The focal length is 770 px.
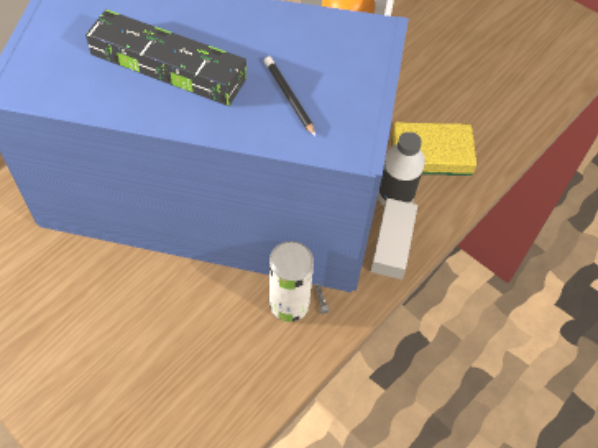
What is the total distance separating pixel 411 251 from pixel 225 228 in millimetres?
276

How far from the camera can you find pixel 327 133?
84.0 cm

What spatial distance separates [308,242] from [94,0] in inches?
15.97

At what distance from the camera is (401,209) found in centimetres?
109.2

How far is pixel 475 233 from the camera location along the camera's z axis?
80.84 inches

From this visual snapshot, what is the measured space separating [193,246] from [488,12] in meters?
0.68

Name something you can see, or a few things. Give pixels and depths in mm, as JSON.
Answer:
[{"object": "box", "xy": [395, 238], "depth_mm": 1069}, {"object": "bottle", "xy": [403, 169], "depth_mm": 1043}, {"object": "can", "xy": [289, 281], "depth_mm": 927}]

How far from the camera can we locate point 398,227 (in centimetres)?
107.8

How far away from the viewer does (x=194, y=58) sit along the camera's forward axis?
2.756ft

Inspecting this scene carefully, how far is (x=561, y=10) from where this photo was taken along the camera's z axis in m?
1.34

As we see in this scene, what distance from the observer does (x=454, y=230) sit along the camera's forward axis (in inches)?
43.97

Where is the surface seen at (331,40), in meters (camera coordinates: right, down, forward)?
(0.038, -0.219, 0.908)

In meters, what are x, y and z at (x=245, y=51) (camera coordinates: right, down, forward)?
(-0.063, -0.204, 0.896)

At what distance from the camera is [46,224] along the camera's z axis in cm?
108.0
